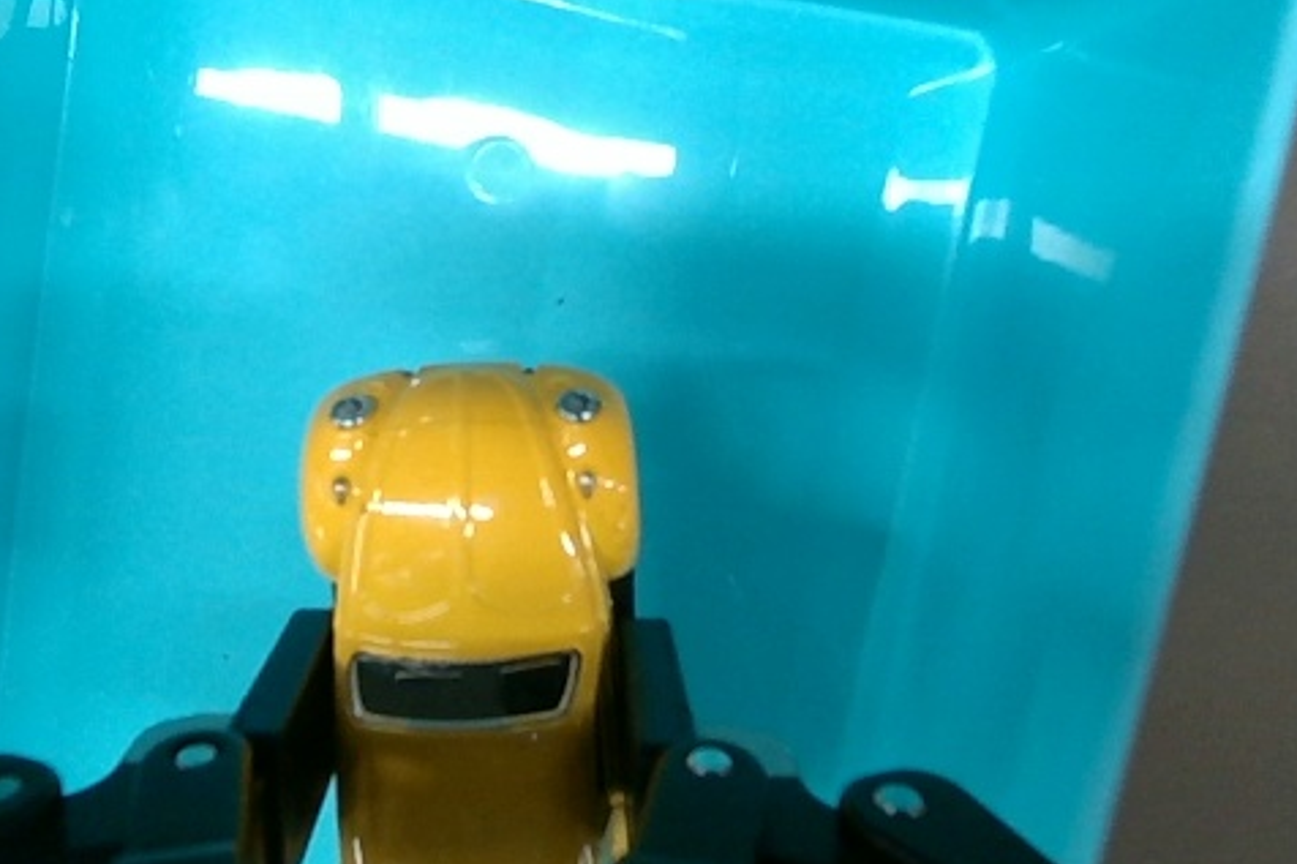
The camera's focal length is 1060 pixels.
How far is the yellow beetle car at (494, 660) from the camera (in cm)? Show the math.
True size ≈ 3.5 cm
Endpoints: (336, 660), (606, 660)
Apparent size = 606 - 336 = 270 px
Distance from the camera = focal length · true size / apparent size = 1060 · 3.5 / 270 = 13.7 cm
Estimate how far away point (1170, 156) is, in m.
0.171
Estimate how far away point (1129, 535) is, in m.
0.168
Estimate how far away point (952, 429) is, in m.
0.245
